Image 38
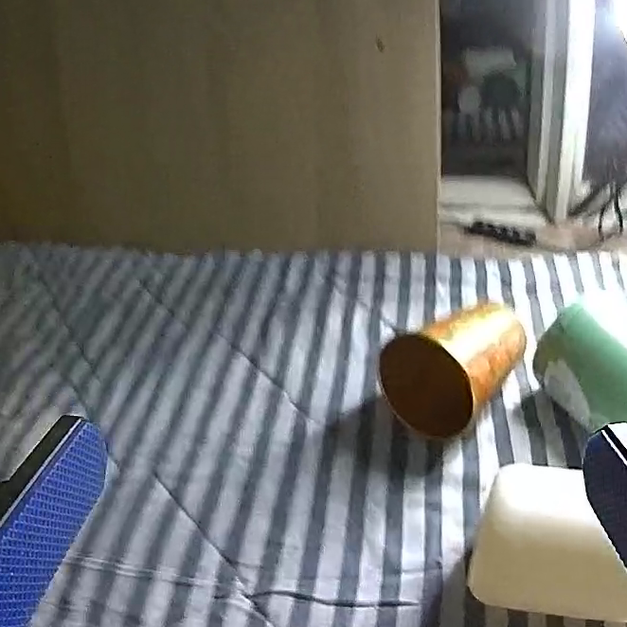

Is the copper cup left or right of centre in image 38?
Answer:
Right
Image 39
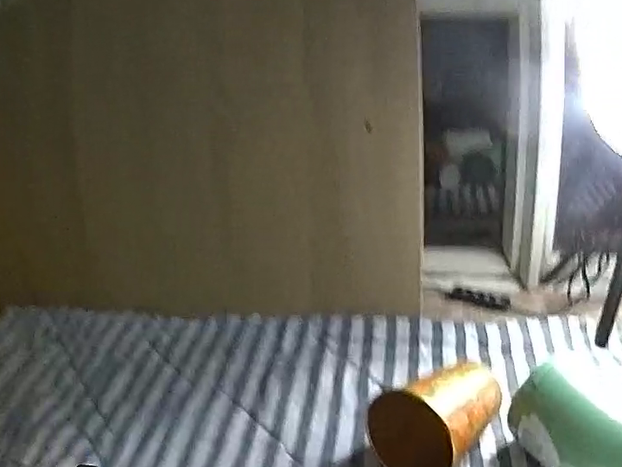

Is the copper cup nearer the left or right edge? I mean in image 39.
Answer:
Right
